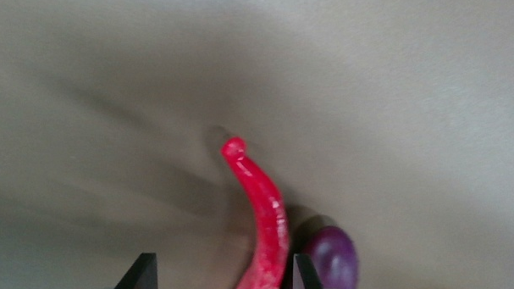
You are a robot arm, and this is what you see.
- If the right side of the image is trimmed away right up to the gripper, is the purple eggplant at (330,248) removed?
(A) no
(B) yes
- B
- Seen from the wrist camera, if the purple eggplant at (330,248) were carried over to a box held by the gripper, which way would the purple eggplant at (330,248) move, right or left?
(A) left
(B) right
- A
